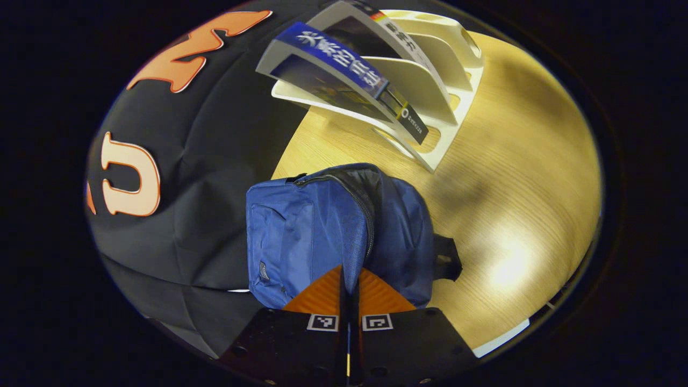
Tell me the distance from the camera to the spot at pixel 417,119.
I'd estimate 19.2 cm.
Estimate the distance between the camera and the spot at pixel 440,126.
It's about 20.4 cm away.
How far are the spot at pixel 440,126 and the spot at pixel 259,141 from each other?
Just about 49.0 cm.
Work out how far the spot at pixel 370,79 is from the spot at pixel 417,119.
10.0 cm
